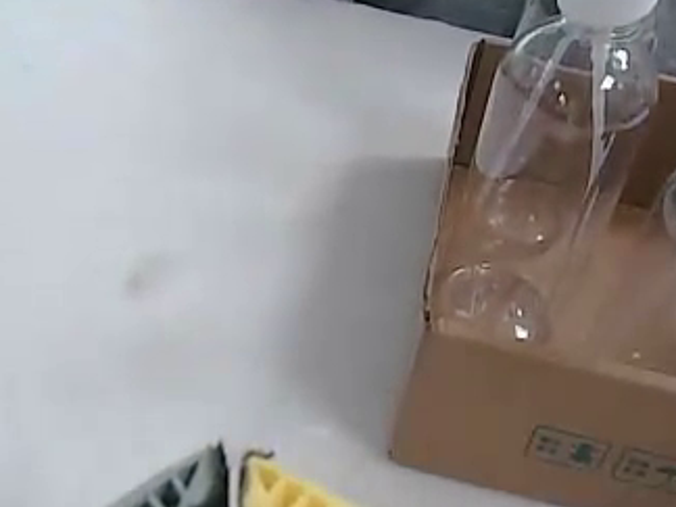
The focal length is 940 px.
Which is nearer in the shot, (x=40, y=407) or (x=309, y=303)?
(x=40, y=407)

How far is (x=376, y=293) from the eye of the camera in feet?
0.988

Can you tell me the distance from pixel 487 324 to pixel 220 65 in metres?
0.175

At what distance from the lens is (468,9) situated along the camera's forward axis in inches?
19.03

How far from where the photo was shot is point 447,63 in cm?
42.5

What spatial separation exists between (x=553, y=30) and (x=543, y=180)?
0.040 meters

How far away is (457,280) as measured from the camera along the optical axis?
295 millimetres

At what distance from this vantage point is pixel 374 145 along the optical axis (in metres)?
0.367

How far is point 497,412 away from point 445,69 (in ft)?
0.744

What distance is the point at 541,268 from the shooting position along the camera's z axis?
282 mm

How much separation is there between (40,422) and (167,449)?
0.112 feet

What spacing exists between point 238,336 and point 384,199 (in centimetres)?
9.0

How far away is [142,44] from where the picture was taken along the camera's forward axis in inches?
15.72

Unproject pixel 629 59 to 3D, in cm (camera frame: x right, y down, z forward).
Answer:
(7.0, -4.7, 23.5)

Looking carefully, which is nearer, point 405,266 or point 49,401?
point 49,401

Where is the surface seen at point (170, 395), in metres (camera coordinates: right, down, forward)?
(-0.046, 0.039, 0.256)

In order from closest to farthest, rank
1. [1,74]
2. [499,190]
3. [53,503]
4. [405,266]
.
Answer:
1. [53,503]
2. [499,190]
3. [405,266]
4. [1,74]

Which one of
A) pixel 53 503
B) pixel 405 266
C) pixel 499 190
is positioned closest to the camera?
pixel 53 503

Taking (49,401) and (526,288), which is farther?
(526,288)

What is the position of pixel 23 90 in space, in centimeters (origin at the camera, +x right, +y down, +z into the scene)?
(-12.0, -6.2, 36.0)

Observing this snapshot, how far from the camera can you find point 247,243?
311 millimetres

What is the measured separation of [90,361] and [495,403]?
11.3cm

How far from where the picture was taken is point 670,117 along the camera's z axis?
0.332m
